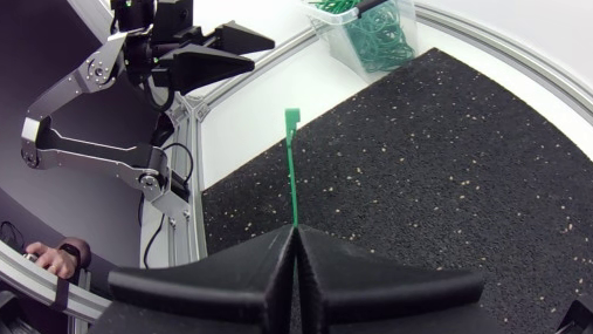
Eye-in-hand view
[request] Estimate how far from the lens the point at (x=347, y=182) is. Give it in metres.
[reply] 0.390 metres
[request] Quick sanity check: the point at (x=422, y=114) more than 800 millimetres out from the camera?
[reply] nope
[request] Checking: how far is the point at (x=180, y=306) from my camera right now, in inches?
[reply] 1.5 inches
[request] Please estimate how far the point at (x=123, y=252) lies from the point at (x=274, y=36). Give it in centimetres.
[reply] 122.3 centimetres
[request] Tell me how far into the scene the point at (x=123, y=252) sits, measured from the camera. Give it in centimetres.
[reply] 110.2 centimetres
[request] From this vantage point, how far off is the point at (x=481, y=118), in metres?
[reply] 0.334 metres
